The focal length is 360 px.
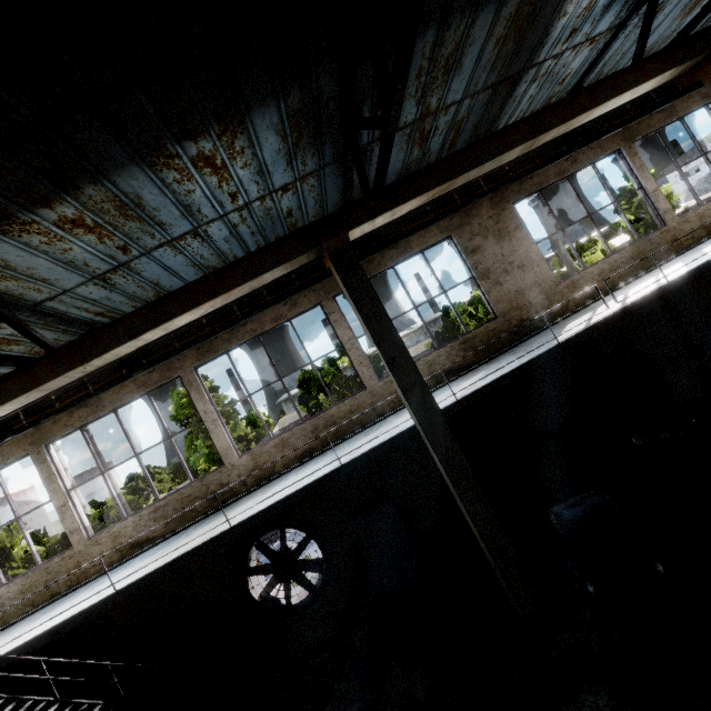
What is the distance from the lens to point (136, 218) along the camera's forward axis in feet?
20.1

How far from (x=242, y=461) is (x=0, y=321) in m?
5.64

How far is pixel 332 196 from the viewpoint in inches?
340

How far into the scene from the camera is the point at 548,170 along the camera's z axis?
10117mm

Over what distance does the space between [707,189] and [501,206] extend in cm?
6540

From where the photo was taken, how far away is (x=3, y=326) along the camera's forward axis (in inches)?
275

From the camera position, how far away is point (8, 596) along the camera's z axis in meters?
8.56

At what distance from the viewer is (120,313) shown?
877cm

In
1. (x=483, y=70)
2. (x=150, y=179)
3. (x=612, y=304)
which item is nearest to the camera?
(x=150, y=179)

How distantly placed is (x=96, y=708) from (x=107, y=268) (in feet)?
24.2

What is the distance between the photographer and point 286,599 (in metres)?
8.86

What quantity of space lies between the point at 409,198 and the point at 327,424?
568cm

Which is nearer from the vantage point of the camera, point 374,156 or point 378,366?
point 374,156

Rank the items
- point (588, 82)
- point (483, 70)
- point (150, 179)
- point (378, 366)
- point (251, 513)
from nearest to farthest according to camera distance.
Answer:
1. point (150, 179)
2. point (251, 513)
3. point (483, 70)
4. point (588, 82)
5. point (378, 366)

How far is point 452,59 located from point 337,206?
3.87 metres

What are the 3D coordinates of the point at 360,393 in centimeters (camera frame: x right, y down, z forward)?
(13, 101, 934)

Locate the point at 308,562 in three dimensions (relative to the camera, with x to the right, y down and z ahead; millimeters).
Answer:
(-1187, 5209, 8938)

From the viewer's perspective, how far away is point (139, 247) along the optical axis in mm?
6844

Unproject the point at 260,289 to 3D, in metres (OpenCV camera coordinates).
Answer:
(-2.51, -1.74, 9.38)

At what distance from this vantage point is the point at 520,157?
10.0 meters

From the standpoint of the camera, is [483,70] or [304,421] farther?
[304,421]

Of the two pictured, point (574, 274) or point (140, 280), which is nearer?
point (140, 280)

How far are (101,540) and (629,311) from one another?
43.3ft
